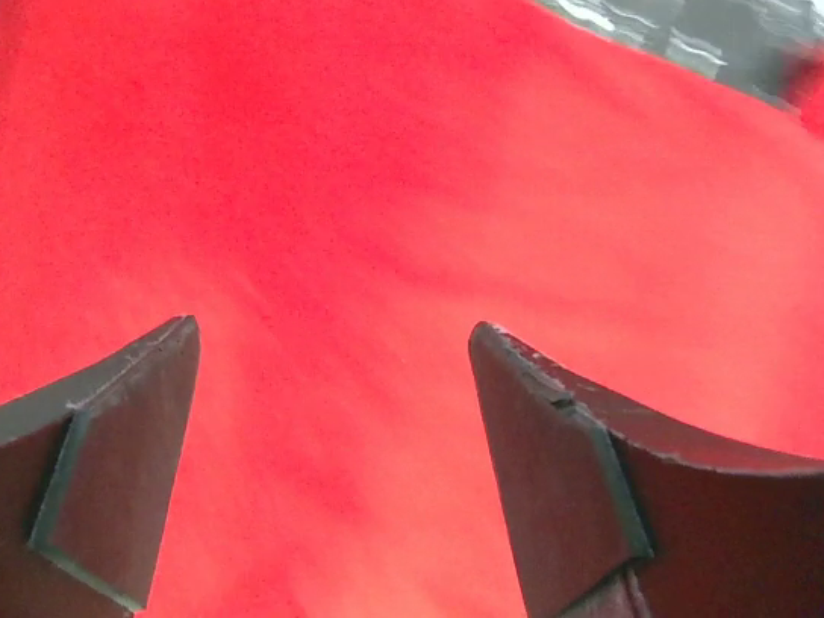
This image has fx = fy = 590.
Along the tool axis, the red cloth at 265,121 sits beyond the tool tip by 13 centimetres.
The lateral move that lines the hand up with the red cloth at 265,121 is 3 centimetres left.
